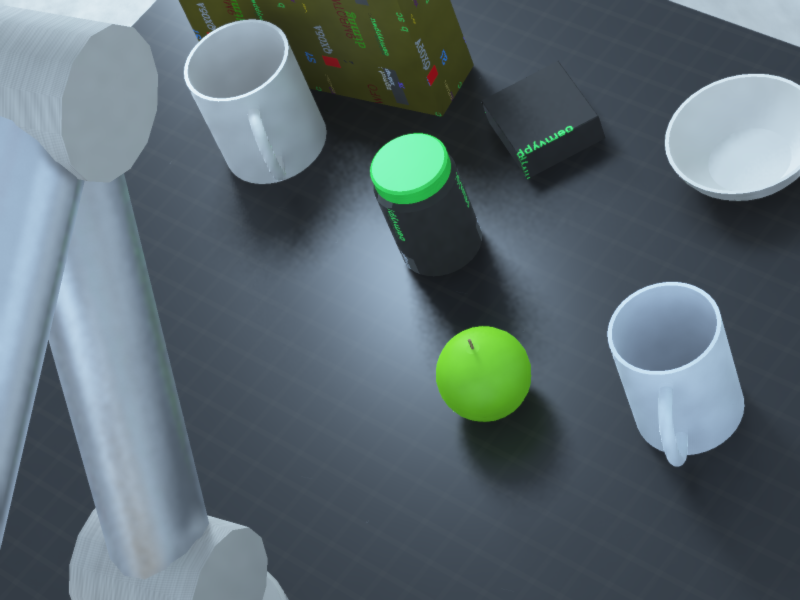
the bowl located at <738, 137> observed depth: 182 cm
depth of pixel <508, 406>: 169 cm
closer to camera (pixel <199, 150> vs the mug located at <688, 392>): The mug located at <688, 392>
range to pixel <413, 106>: 194 cm
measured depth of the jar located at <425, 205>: 176 cm
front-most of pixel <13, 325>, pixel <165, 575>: Pixel <13, 325>
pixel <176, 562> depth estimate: 153 cm
